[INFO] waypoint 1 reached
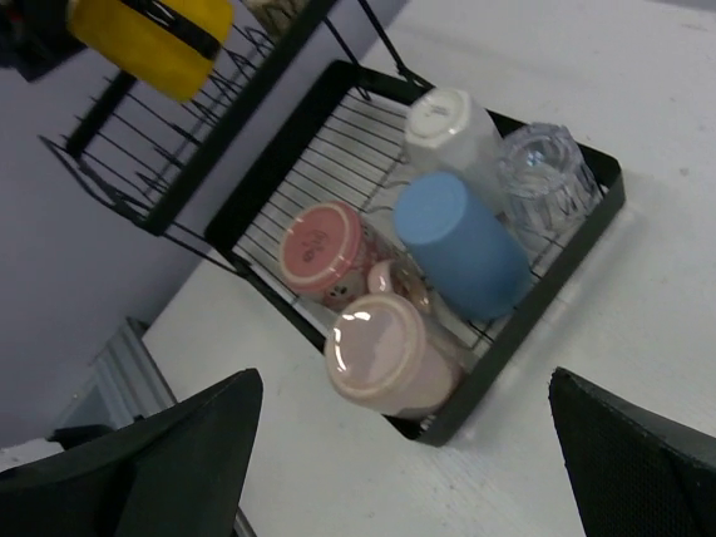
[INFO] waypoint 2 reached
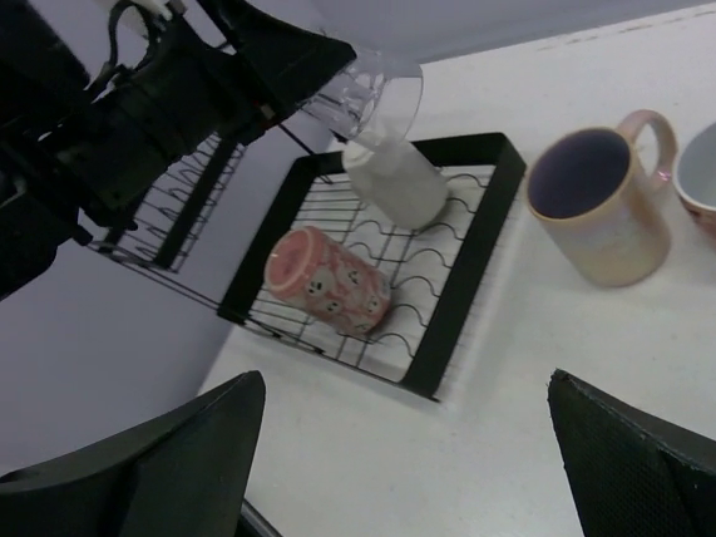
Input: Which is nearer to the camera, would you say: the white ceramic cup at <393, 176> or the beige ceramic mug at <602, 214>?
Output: It looks like the beige ceramic mug is nearer.
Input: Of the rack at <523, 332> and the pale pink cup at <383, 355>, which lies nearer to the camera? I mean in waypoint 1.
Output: The pale pink cup, by the look of it.
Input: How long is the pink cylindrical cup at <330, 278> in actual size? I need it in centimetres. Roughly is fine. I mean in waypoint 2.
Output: That's around 14 cm.
